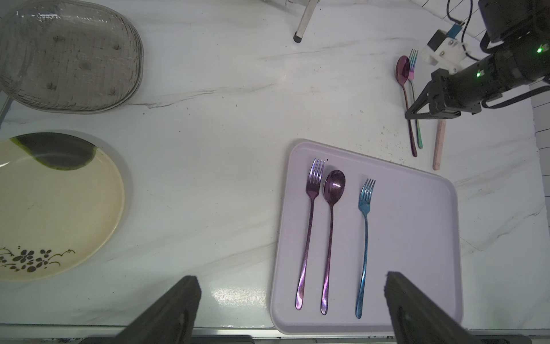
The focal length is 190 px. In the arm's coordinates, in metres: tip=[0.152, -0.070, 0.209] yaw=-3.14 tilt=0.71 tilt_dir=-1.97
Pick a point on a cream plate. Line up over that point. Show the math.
Cream plate: pixel (62, 187)
Spot straight below the gripper: (236, 232)
Error right in the picture: about -0.205 m
Error up in the picture: about 0.056 m
Picture right, in the arm's axes = (cos(yaw), sin(yaw)) = (cos(-3.14), sin(-3.14)) = (-1.000, -0.002)
Picture up, in the arm's axes = (-sin(yaw), cos(yaw)) = (0.002, -1.000)
Move = error right * picture right + error up * picture up = -0.205 * (-1.000, -0.002) + 0.056 * (0.002, -1.000) = (0.205, -0.056) m
Target = tip + move = (0.152, -0.070) + (0.205, -0.056) = (0.357, -0.126) m
Length of the move = sqrt(0.205^2 + (-0.056)^2) = 0.213 m
Lined up before moving (within 0.02 m)? 0.213 >= 0.02, so no
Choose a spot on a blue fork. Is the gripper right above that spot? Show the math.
Blue fork: pixel (365, 196)
Spot straight below the gripper: (236, 232)
Error right in the picture: about 0.226 m
Error up in the picture: about 0.053 m
Picture right, in the arm's axes = (cos(yaw), sin(yaw)) = (cos(-3.14), sin(-3.14)) = (-1.000, -0.002)
Picture up, in the arm's axes = (-sin(yaw), cos(yaw)) = (0.002, -1.000)
Move = error right * picture right + error up * picture up = 0.226 * (-1.000, -0.002) + 0.053 * (0.002, -1.000) = (-0.226, -0.053) m
Target = tip + move = (0.152, -0.070) + (-0.226, -0.053) = (-0.074, -0.123) m
Length of the move = sqrt((-0.226)^2 + (-0.053)^2) = 0.232 m
Lined up (within 0.02 m)? 0.232 >= 0.02, so no
